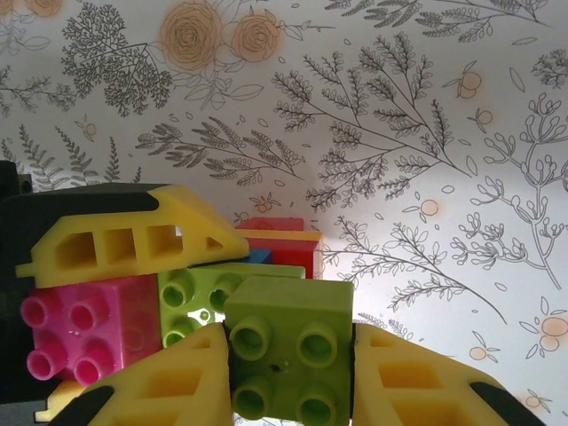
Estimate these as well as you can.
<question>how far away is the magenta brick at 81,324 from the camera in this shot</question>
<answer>Roughly 0.096 metres from the viewpoint.</answer>
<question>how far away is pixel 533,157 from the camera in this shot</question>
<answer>Roughly 0.179 metres from the viewpoint.</answer>
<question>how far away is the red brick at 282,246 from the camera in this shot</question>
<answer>Roughly 0.141 metres from the viewpoint.</answer>
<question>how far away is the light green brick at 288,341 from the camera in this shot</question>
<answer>Roughly 0.083 metres from the viewpoint.</answer>
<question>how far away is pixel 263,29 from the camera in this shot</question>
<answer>Roughly 0.198 metres from the viewpoint.</answer>
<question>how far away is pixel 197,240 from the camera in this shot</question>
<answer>Roughly 0.111 metres from the viewpoint.</answer>
